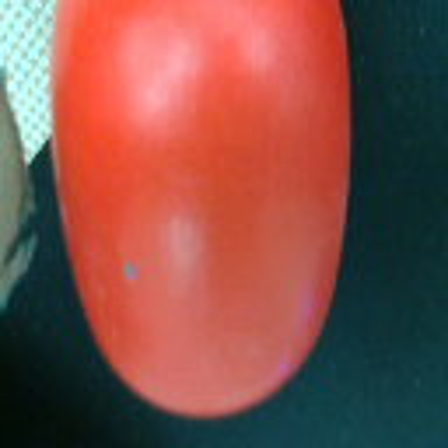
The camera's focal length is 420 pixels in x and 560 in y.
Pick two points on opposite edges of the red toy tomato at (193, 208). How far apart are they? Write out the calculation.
Real size ≈ 4.5 cm
Edges: (61, 208), (344, 208)
Size in pixels = 344 − 61 = 283 px
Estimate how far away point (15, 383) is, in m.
0.132
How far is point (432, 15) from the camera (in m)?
0.095
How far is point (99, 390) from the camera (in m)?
0.134
